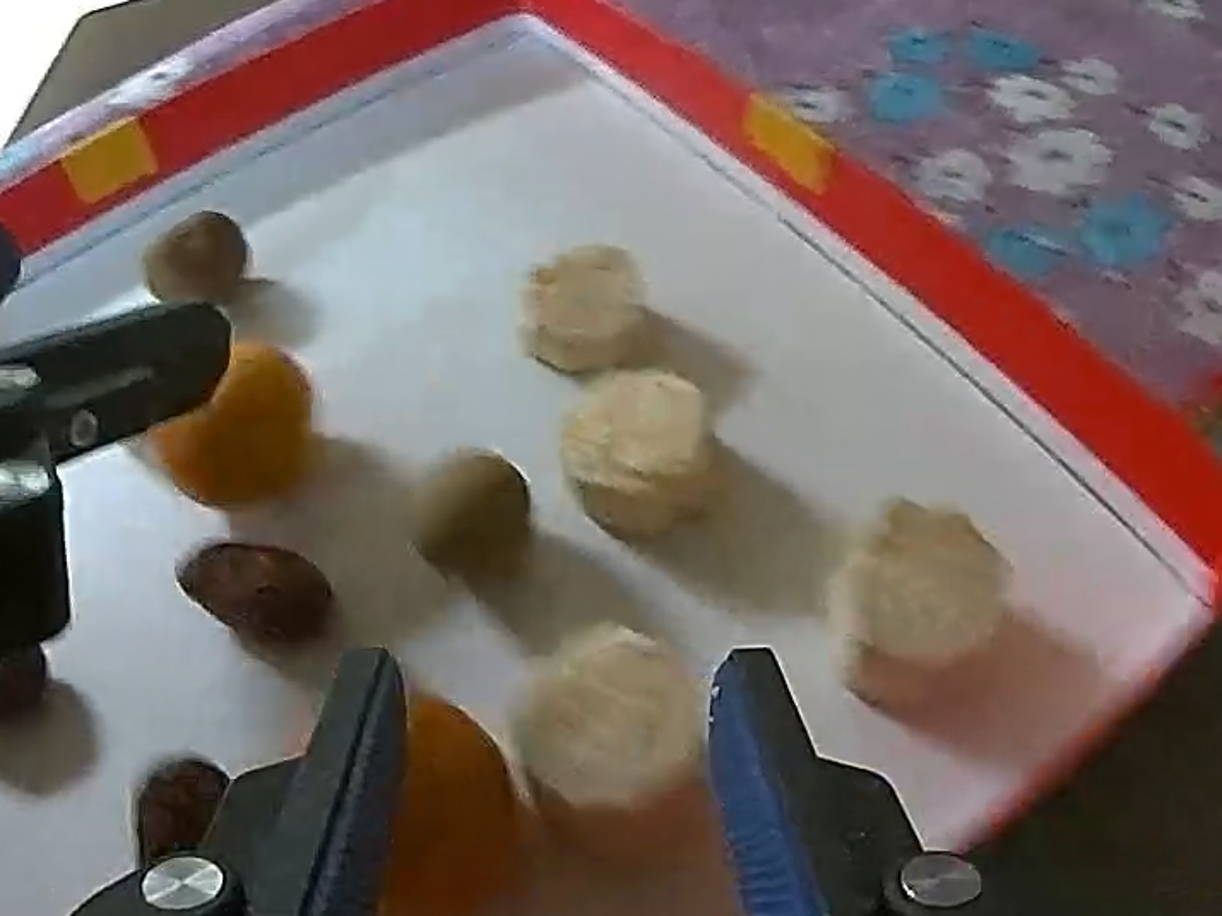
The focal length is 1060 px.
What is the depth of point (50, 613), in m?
0.101
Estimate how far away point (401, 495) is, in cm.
20.2
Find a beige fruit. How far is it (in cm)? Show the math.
Location: (639, 469)
Opposite edges: (625, 374), (650, 537)
Size in the image = √((650 − 625)² + (537 − 374)²) = 165 px
Actual size ≈ 2.9 cm
Depth = focal length × actual size ÷ size in the image = 1060 × 2.9 ÷ 165 = 18.6 cm
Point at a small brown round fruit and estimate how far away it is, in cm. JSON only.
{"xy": [192, 261], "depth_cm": 23.6}
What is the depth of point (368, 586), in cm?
19.0
